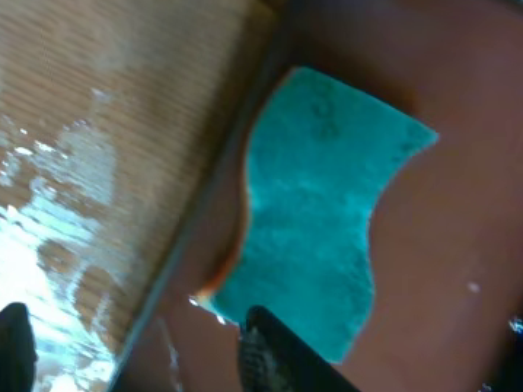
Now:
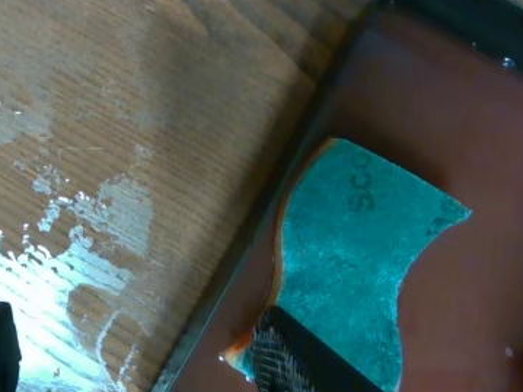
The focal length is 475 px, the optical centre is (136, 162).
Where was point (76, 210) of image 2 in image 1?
[36, 162]
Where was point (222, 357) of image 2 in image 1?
[193, 301]
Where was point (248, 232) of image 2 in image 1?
[214, 173]
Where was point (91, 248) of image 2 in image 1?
[54, 200]
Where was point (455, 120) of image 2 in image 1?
[421, 44]
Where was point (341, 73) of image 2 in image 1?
[302, 1]
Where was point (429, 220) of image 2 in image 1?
[395, 146]
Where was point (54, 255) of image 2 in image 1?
[17, 209]
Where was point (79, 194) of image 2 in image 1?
[38, 145]
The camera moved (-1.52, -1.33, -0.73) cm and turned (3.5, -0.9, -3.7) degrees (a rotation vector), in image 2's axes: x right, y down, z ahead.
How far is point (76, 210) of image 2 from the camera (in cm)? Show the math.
In image 1: (36, 162)
Lens distortion: small
With the camera's turn undone = (36, 162) rotated by (-3.5, 0.9, 3.7) degrees = (43, 185)
Parallax in x = 43 - 76 = -33 px
Pixels from centre = 43 - 136 = -93 px
Depth = (focal length * move right - pixels from centre * move ahead) / parallax = (475 * (-1.52) - (-93) * (-0.73)) / (-33) = (-722 - 67.89) / (-33) = -789.89 / (-33) = 23.9 cm
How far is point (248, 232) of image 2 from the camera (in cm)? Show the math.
In image 1: (214, 173)
Lens distortion: small
With the camera's turn undone = (214, 173) rotated by (-3.5, 0.9, 3.7) degrees = (220, 207)
Parallax in x = 220 - 248 = -28 px
Pixels from centre = 220 - 136 = 84 px
Depth = (focal length * move right - pixels from centre * move ahead) / parallax = (475 * (-1.52) - 84 * (-0.73)) / (-28) = (-722 - (-61.32)) / (-28) = -660.68 / (-28) = 23.6 cm
